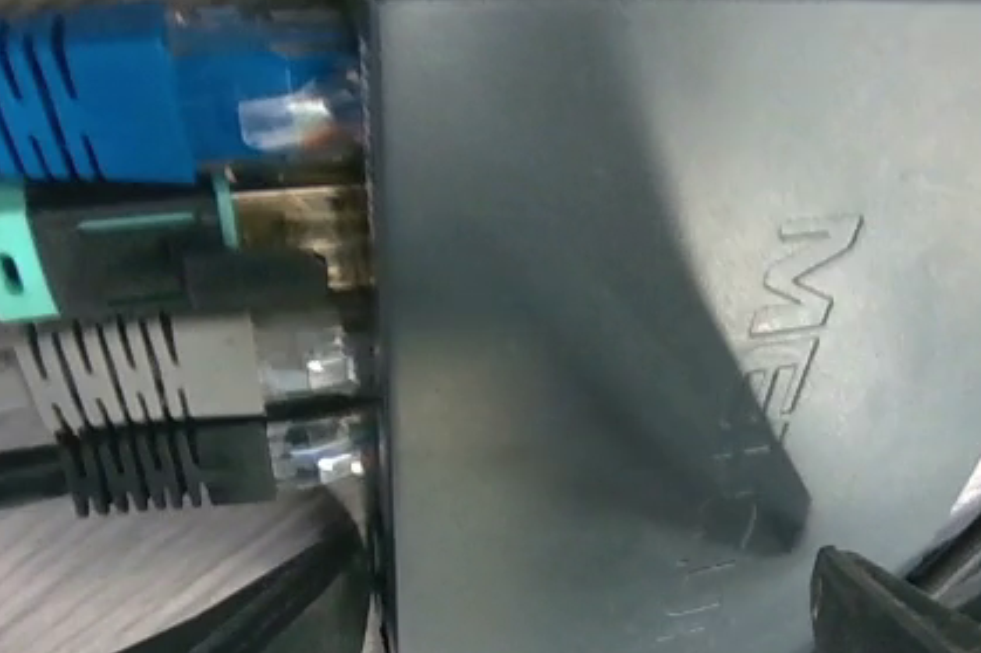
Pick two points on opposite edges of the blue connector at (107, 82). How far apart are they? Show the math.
Real size ≈ 1.4 cm
Edge pixels: (107, 5), (107, 179)
Apparent size = 179 - 5 = 174 px
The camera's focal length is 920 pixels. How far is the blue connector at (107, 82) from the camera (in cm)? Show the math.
Distance = focal length × real size / apparent size = 920 × 1.4 / 174 = 7.4 cm
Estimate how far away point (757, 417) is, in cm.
12.2
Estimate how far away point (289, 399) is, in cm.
10.1
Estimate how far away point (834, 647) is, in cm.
13.4
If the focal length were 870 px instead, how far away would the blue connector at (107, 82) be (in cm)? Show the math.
Distance = focal length × real size / apparent size = 870 × 1.4 / 174 = 7.0 cm
